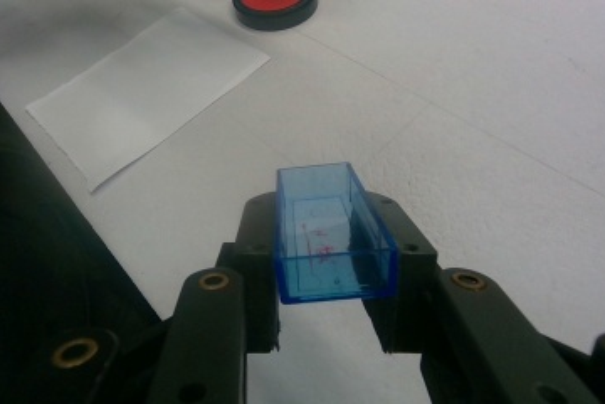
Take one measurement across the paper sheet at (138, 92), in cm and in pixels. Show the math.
Physical span ≈ 14.5 cm
Opposite edges: (62, 147), (222, 33)
Span in pixels = √((222 − 62)² + (147 − 33)²) = 196 px
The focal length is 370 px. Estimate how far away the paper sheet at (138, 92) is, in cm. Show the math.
Depth = focal length × physical span / span in pixels = 370 × 14.5 / 196 = 27.4 cm
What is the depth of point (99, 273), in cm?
21.5
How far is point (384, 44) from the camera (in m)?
0.261
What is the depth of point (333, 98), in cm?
23.9
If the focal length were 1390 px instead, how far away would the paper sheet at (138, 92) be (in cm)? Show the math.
Depth = focal length × physical span / span in pixels = 1390 × 14.5 / 196 = 102.8 cm
